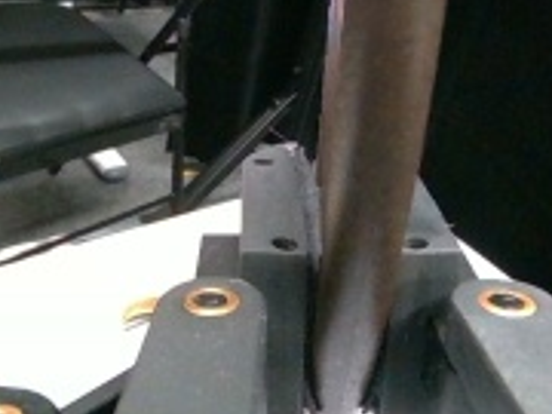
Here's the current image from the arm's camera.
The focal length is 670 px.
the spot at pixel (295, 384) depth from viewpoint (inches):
3.4
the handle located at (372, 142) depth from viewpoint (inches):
2.6
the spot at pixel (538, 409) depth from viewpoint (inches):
2.3
